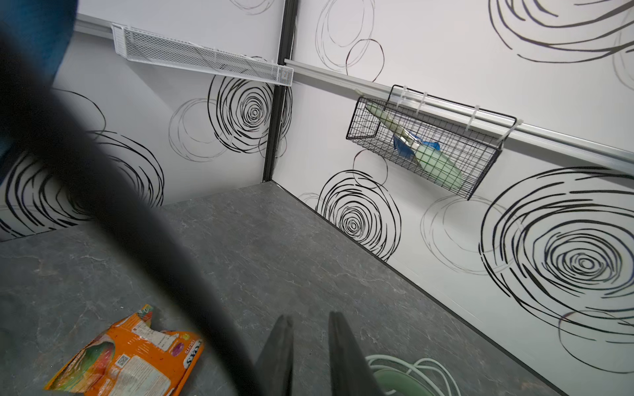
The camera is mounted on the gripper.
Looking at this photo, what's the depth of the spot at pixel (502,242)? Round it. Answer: 50 cm
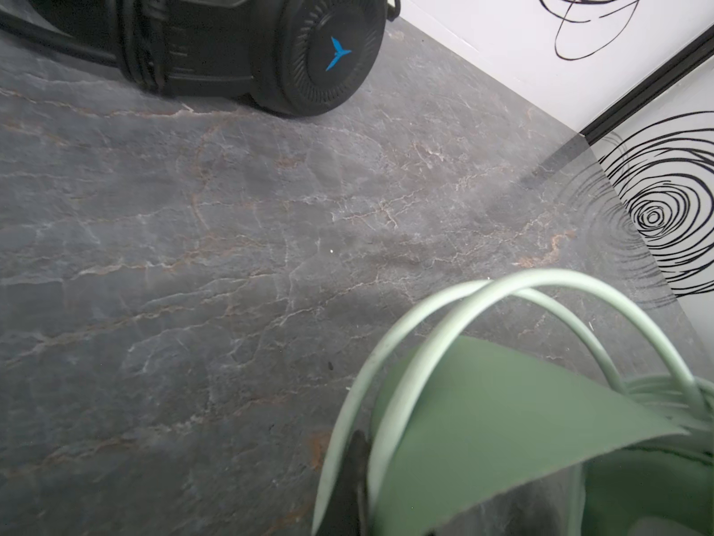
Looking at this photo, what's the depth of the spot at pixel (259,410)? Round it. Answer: 12 cm
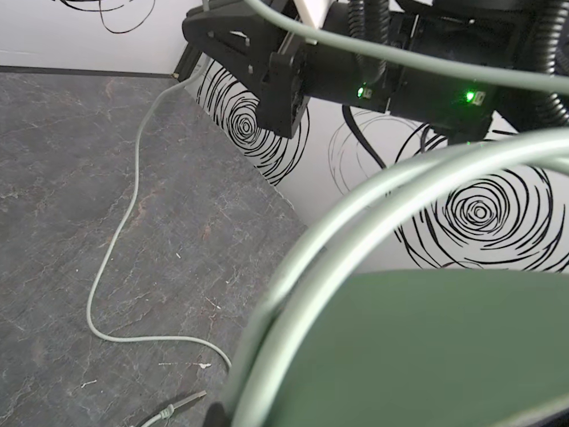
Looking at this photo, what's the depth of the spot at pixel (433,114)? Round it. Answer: 23 cm
